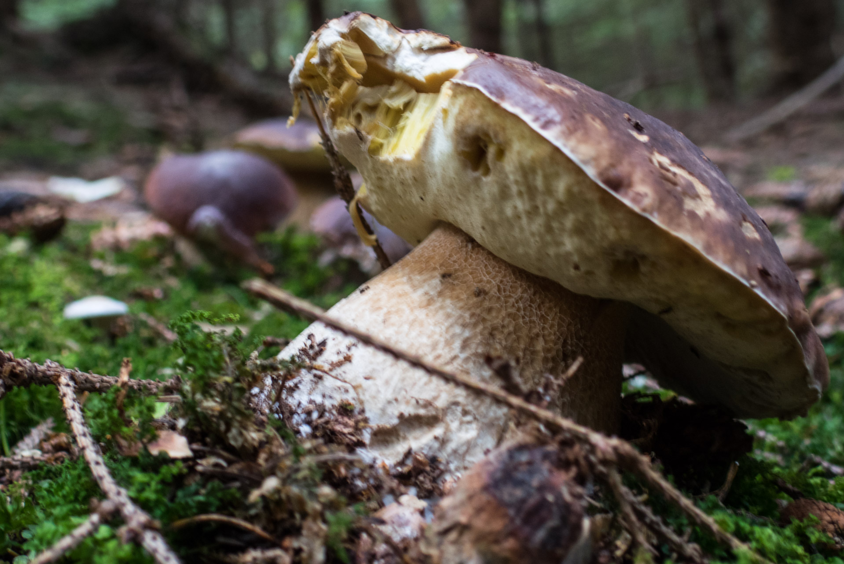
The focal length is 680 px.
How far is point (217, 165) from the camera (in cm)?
37.5
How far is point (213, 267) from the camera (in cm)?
34.1
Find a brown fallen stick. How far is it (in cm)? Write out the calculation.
Position in the image: (345, 183)
Edges: (305, 94), (386, 268)
Span in the image = √((386 − 305)² + (268 − 94)²) = 192 px
Real span ≈ 5.2 cm
Depth = focal length × real span / span in the image = 680 × 5.2 / 192 = 18.4 cm
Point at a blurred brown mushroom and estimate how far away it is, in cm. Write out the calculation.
Position in the image: (222, 199)
Edges: (146, 183), (288, 213)
Span in the image = √((288 − 146)² + (213 − 183)²) = 145 px
Real span ≈ 7.8 cm
Depth = focal length × real span / span in the image = 680 × 7.8 / 145 = 36.6 cm
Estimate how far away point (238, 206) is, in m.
0.373
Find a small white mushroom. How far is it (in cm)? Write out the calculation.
Position in the image: (95, 308)
Edges: (64, 309), (128, 306)
Span in the image = √((128 − 64)² + (309 − 306)²) = 64 px
Real span ≈ 2.3 cm
Depth = focal length × real span / span in the image = 680 × 2.3 / 64 = 24.4 cm
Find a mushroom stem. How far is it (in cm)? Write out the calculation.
Position in the image: (464, 341)
Edges: (284, 386), (624, 331)
Span in the image = √((624 − 284)² + (386 − 331)²) = 344 px
Real span ≈ 7.3 cm
Depth = focal length × real span / span in the image = 680 × 7.3 / 344 = 14.4 cm
